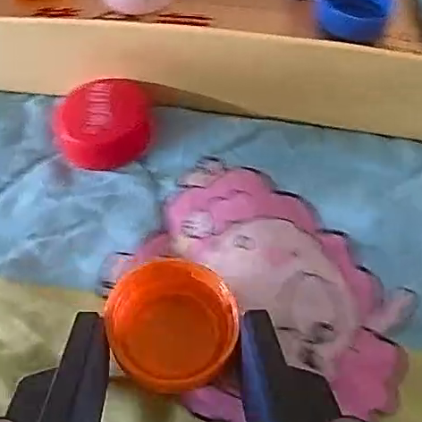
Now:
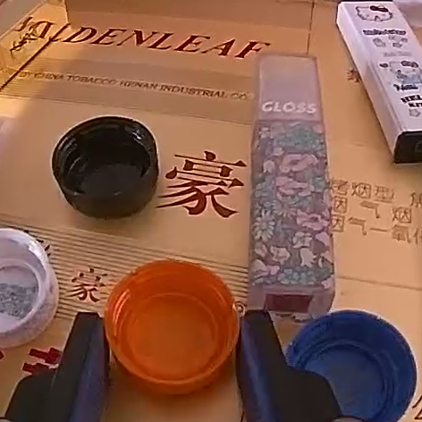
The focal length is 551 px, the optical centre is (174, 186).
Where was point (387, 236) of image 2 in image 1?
out of view
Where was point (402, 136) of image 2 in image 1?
out of view
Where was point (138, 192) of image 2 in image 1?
out of view
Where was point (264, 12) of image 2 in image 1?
out of view
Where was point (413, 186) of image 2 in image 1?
out of view
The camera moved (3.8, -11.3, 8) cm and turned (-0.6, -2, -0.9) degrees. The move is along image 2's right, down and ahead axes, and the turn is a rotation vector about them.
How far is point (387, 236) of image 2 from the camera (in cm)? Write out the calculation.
Match in image 1: out of view, so can't triangulate
Estimated depth ≈ 14.5 cm
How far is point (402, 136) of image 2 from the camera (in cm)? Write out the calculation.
Match in image 1: out of view, so can't triangulate
Estimated depth ≈ 15.4 cm
